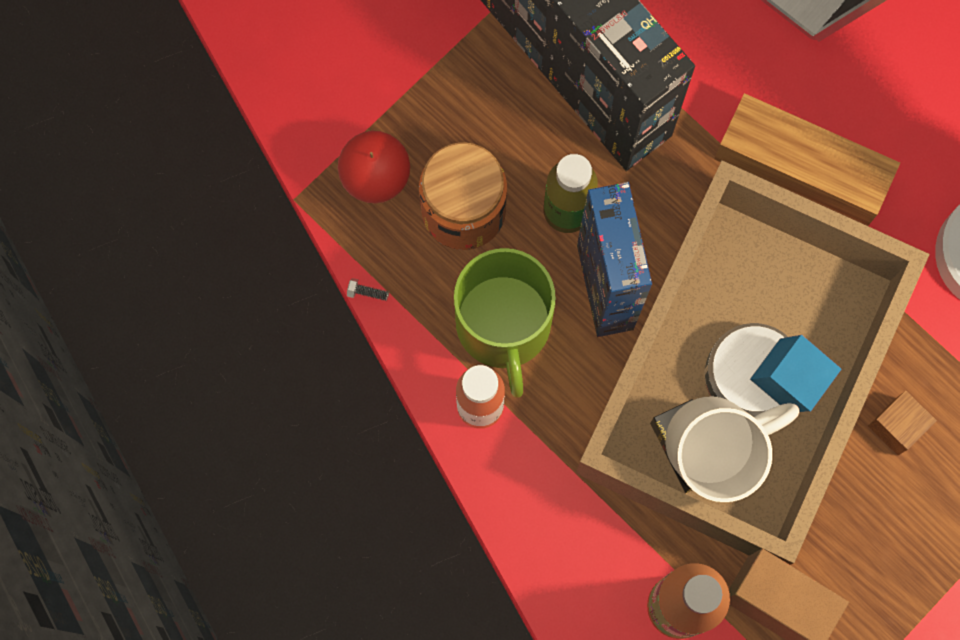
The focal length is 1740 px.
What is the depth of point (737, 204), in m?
1.603
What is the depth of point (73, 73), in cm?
235.2
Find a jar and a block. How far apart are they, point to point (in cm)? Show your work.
Jar: pixel (463, 196), depth: about 152.8 cm
Block: pixel (807, 160), depth: about 158.8 cm
Gap in the image plane: about 31.5 cm
Depth gap = 158.8 - 152.8 = 6.0 cm
Straight-line distance = sqrt(gap in the image plane^2 + depth gap^2) = sqrt(31.5^2 + 6.0^2) = 32.1 cm
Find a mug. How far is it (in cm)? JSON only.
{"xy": [504, 310], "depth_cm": 159.9}
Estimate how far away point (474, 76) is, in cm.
165.3
